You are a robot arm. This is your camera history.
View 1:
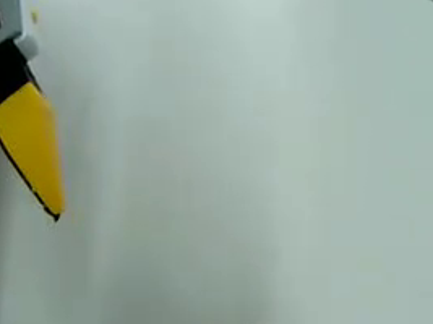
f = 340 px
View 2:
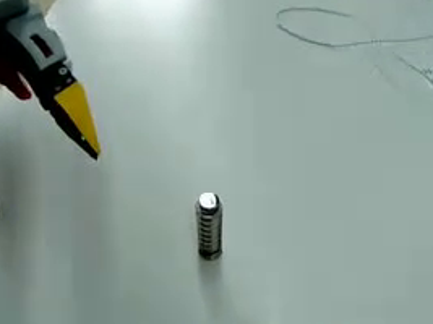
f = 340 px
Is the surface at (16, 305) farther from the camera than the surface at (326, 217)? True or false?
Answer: false
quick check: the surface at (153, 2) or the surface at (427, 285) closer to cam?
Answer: the surface at (427, 285)
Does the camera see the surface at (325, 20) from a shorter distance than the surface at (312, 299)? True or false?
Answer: false
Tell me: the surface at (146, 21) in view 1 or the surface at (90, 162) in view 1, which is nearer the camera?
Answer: the surface at (90, 162) in view 1
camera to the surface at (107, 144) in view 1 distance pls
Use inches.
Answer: 8.0 in
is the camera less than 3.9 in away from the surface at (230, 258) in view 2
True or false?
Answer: false
